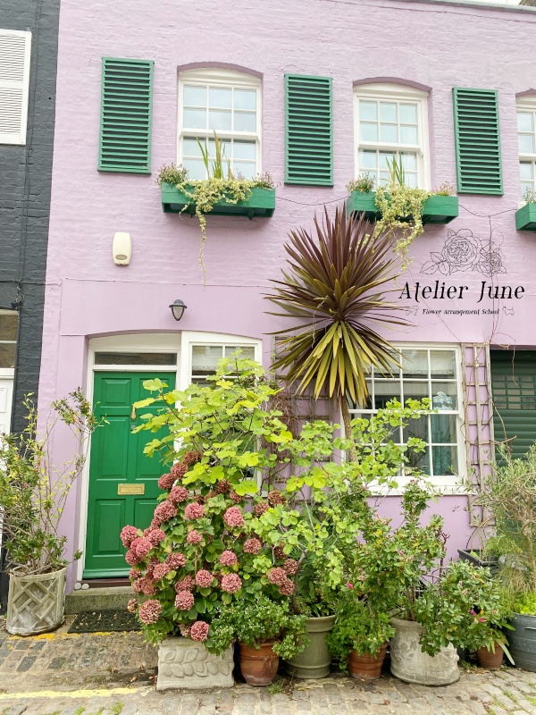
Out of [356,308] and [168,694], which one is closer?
[168,694]

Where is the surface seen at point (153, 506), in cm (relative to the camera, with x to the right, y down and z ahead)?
(-122, 158, 609)

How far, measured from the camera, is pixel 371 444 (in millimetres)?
4551

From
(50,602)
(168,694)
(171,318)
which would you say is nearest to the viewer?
(168,694)

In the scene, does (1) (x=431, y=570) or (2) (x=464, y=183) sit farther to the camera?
(2) (x=464, y=183)

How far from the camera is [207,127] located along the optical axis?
21.9 ft

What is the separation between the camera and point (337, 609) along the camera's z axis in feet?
14.0

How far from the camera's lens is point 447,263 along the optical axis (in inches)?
261

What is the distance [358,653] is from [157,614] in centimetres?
152

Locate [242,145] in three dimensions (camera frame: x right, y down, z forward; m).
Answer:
(-0.30, -2.49, 6.73)

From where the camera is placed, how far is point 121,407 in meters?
6.21

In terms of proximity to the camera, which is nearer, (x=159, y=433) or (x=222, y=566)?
(x=222, y=566)

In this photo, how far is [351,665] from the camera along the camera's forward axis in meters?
4.32

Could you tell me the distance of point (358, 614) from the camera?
417cm

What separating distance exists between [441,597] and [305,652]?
1.09 meters

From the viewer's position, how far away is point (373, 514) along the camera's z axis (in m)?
4.62

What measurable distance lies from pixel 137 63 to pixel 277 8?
182cm

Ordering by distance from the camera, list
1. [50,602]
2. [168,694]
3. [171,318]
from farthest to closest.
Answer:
1. [171,318]
2. [50,602]
3. [168,694]

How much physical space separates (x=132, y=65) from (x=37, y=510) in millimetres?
4854

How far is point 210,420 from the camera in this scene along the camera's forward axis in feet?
14.8

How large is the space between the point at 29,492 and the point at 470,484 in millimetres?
4090

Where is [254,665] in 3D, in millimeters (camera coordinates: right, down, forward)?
(-100, 2224, 4145)

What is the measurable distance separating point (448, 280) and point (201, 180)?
9.93 ft
